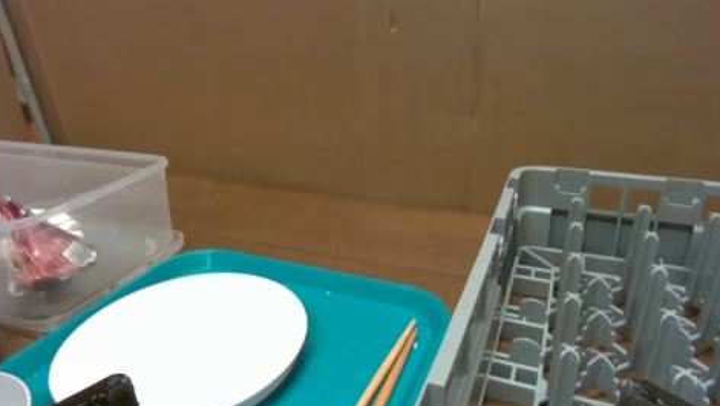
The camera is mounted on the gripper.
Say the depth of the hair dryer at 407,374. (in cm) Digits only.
Not visible
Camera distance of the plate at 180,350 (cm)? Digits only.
39.5
